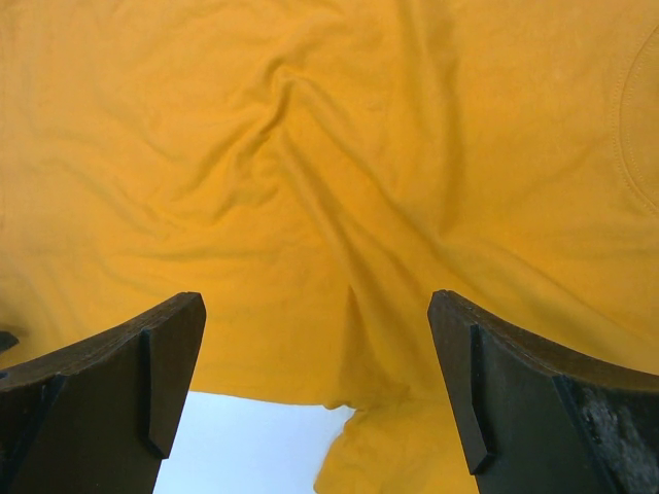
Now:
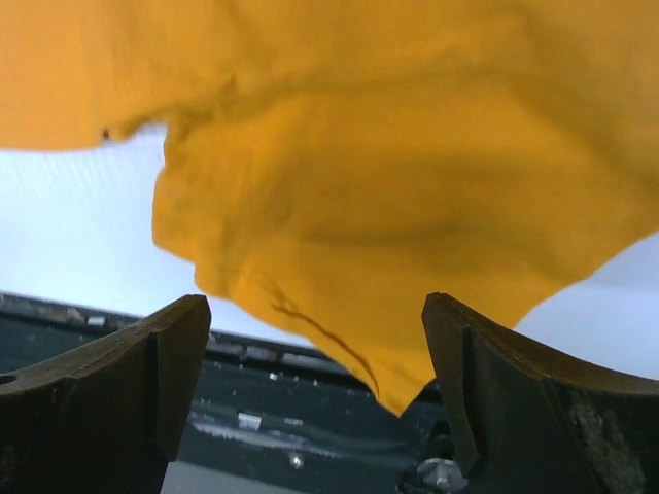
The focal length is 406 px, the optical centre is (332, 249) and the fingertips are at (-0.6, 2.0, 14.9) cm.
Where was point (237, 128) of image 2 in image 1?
[399, 419]
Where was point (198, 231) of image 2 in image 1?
[355, 488]
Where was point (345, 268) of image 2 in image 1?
out of view
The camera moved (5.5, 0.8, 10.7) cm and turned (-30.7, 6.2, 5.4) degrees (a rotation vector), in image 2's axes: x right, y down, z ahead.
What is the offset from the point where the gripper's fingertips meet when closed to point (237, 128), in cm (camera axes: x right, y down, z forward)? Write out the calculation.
Match in image 1: (399, 419)
Lens distortion: small
With the camera's turn undone = (399, 419) rotated by (30.7, -6.2, -5.4) degrees = (355, 187)
Disparity in x = 355 - 237 = 118 px
Pixels from centre = 355 - 332 = 23 px
Depth = (focal length × move right - pixels from centre × move ahead) / disparity = (406 × 5.5 - 23 × 10.7) / 118 = (2233 - 246.1) / 118 = 1986.9 / 118 = 16.8 cm
Right of the camera = (x - centre x) × depth / focal length = (237 - 332) × 16.8 / 406 = -3.9 cm
Down from the camera = (y - centre y) × depth / focal length = (128 - 249) × 16.8 / 406 = -5.0 cm
From the fingertips = (right, down, depth) - fingertips = (-3.9, -5.0, 16.8) - (-0.6, 2.0, 14.9) = (-3.3, -7.0, 1.9) cm
Between the fingers? no
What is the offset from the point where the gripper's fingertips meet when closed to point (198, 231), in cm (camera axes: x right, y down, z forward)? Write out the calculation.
Match in image 1: (355, 488)
Lens distortion: small
With the camera's turn undone = (355, 488) rotated by (30.7, -6.2, -5.4) degrees = (320, 247)
Disparity in x = 320 - 198 = 122 px
Pixels from centre = 320 - 332 = -12 px
Depth = (focal length × move right - pixels from centre × move ahead) / disparity = (406 × 5.5 - (-12) × 10.7) / 122 = (2233 - (-128.4)) / 122 = 2361.4 / 122 = 19.4 cm
Right of the camera = (x - centre x) × depth / focal length = (198 - 332) × 19.4 / 406 = -6.4 cm
Down from the camera = (y - centre y) × depth / focal length = (231 - 249) × 19.4 / 406 = -0.9 cm
From the fingertips = (right, down, depth) - fingertips = (-6.4, -0.9, 19.4) - (-0.6, 2.0, 14.9) = (-5.8, -2.9, 4.5) cm
Between the fingers? no
